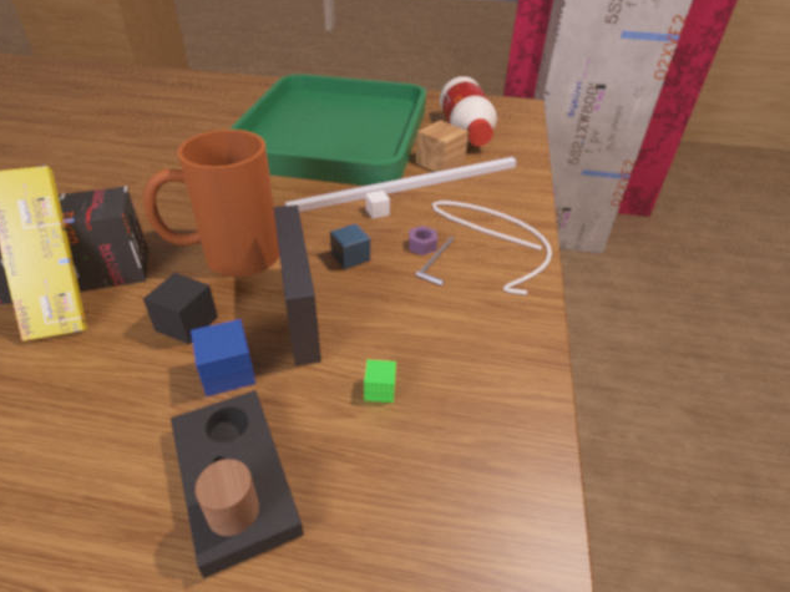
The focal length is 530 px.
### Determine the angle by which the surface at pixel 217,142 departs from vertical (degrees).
approx. 0 deg

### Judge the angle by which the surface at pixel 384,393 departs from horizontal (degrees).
approx. 90 deg

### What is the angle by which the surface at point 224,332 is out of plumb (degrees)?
approx. 90 deg

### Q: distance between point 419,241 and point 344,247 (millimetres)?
approx. 74 millimetres

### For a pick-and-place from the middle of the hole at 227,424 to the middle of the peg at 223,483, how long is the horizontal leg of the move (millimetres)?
approx. 59 millimetres

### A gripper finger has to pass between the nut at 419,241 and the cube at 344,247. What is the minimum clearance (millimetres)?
approx. 40 millimetres

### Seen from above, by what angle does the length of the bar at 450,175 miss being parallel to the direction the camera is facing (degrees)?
approx. 65 deg

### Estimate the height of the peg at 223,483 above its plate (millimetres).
approx. 29 millimetres

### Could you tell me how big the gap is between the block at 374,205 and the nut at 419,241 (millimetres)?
approx. 50 millimetres

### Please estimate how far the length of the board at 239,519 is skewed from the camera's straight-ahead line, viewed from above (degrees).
approx. 27 deg

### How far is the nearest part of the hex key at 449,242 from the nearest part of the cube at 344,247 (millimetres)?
approx. 46 millimetres

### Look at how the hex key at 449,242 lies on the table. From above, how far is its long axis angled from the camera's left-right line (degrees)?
approx. 59 deg

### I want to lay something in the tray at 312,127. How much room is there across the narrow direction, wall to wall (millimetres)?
approx. 200 millimetres

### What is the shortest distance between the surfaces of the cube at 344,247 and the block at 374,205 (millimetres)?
approx. 51 millimetres

